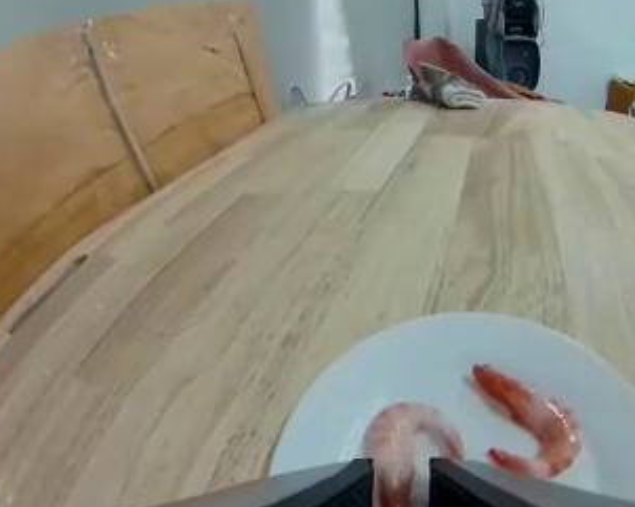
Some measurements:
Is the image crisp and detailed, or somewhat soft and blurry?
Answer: Somewhat soft and blurry
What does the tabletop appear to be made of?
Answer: The tabletop appears to be made of wood.
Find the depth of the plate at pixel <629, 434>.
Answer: 69 mm
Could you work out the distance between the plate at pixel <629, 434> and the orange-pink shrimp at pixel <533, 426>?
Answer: 41 mm
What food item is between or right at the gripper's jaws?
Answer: A pale pink shrimp
